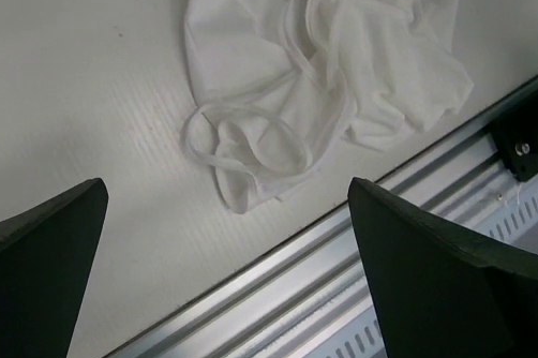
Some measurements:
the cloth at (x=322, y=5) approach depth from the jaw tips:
21 cm.
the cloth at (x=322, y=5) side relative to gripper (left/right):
Right.
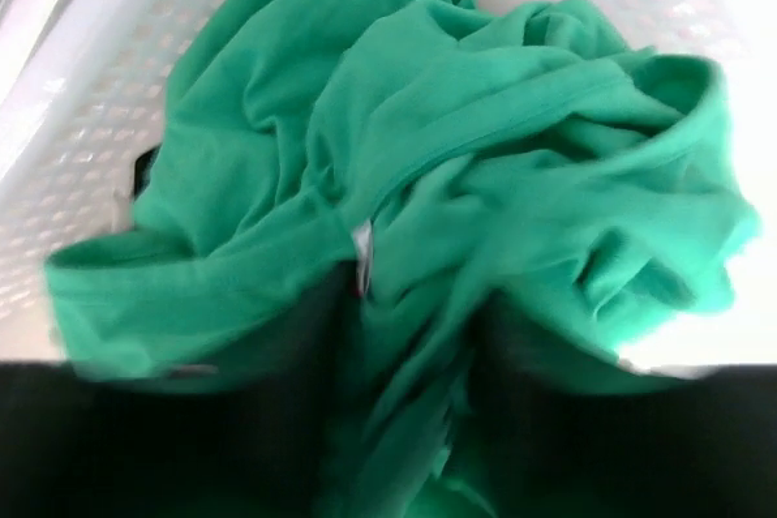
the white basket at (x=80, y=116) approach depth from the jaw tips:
5 cm.
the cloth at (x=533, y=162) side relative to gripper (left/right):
Right.
